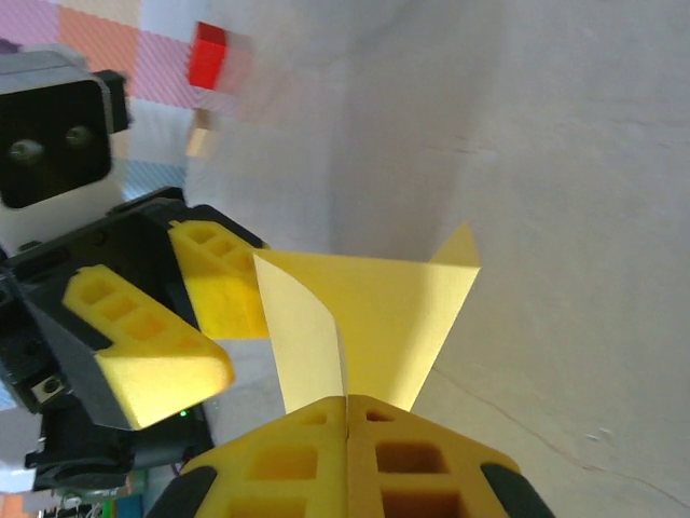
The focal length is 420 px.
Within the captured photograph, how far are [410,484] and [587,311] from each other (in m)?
0.079

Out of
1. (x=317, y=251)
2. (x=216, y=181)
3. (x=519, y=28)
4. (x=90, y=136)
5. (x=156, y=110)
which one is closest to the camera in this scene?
(x=519, y=28)

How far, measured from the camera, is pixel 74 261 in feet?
0.517

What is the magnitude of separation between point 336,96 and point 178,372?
169 mm

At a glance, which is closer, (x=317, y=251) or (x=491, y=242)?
(x=491, y=242)

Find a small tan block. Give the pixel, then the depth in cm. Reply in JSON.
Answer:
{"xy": [196, 141], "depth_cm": 51.0}

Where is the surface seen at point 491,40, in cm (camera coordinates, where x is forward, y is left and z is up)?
(14.4, -5.2, 7.5)

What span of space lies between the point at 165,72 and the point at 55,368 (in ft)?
1.731

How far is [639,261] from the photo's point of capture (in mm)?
101

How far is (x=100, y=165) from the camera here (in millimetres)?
166

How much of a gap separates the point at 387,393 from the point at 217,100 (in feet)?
1.415

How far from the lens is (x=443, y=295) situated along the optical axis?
0.134 m

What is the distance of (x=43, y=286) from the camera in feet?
0.457

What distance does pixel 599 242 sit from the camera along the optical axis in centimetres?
11.0

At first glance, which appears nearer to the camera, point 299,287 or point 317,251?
point 299,287

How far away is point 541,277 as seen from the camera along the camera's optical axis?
0.406 ft

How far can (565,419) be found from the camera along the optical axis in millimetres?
115

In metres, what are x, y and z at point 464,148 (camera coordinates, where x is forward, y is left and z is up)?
(0.152, -0.045, 0.040)
